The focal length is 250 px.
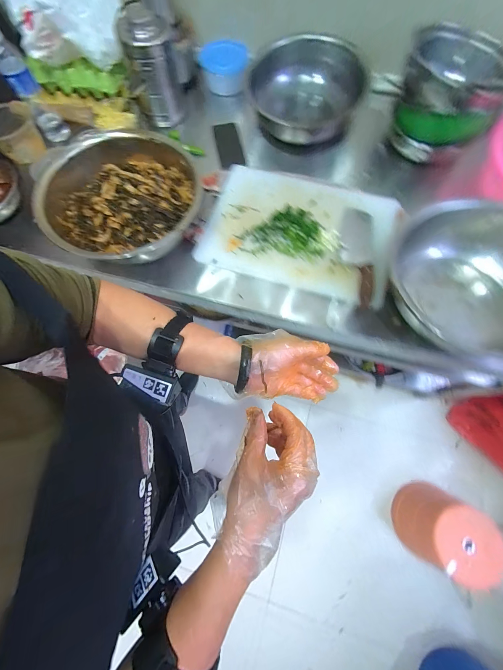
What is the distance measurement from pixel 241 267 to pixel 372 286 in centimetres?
30.4

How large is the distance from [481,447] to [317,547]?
897 mm

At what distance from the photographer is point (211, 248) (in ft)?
2.062

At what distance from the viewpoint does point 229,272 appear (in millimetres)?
610

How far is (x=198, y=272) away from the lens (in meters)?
0.638

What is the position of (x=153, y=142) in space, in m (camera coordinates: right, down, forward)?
(-0.249, -0.489, 0.639)

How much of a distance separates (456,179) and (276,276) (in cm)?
58.8

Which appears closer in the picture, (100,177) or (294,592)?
(100,177)

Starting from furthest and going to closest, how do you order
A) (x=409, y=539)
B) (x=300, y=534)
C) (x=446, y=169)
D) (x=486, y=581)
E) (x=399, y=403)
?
(x=399, y=403)
(x=300, y=534)
(x=409, y=539)
(x=486, y=581)
(x=446, y=169)

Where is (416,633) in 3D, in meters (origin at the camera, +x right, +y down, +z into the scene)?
(0.685, 1.243, 1.046)

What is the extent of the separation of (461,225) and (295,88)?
0.651 meters

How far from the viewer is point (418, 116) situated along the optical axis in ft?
1.960

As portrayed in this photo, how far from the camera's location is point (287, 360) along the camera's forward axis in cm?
30.4

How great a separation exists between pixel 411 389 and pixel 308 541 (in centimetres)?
85.2

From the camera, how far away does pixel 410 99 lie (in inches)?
22.49

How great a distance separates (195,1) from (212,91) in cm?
18.6

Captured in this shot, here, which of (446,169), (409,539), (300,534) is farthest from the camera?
(300,534)

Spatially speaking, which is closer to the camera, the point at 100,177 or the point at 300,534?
the point at 100,177

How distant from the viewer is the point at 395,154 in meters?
0.715

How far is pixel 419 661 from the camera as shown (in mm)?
1013

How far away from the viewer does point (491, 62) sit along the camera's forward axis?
603 millimetres

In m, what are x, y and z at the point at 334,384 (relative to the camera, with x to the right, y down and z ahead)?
(0.121, 0.073, 0.367)

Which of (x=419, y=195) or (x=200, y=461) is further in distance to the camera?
(x=200, y=461)
